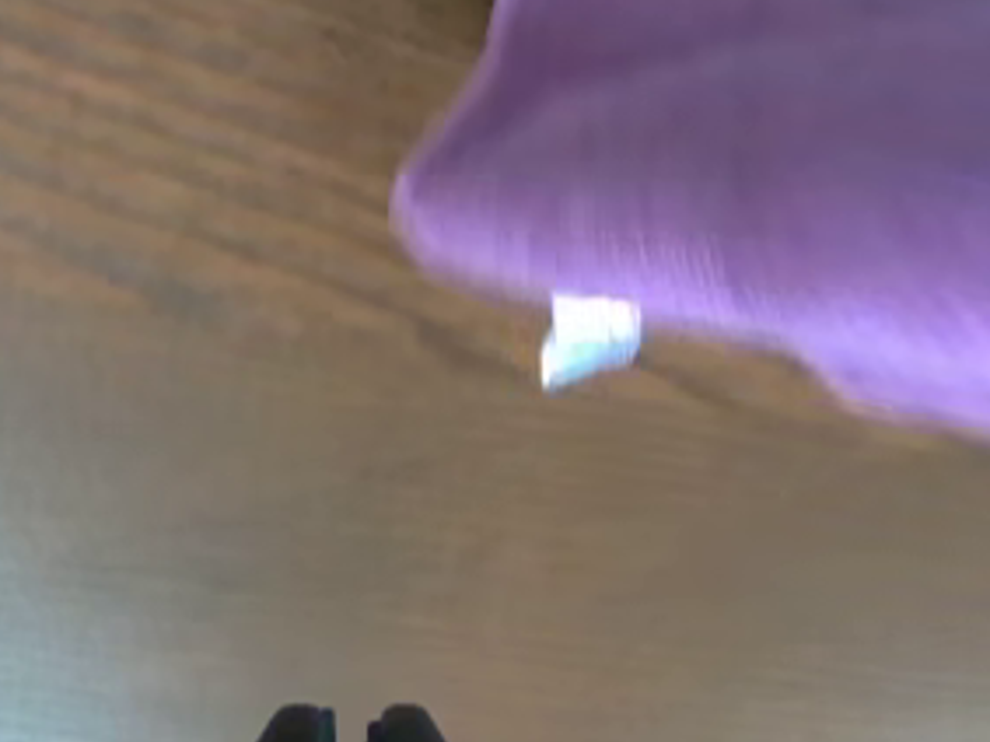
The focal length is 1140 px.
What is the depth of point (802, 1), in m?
0.228
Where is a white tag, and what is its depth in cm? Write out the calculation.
Pixel: (592, 341)
Endpoints: (543, 343), (638, 343)
Size in the image = 638 - 543 = 95 px
True size ≈ 3.1 cm
Distance = focal length × true size / size in the image = 1140 × 3.1 / 95 = 37.2 cm
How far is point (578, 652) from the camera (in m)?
0.366
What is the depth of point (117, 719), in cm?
32.9
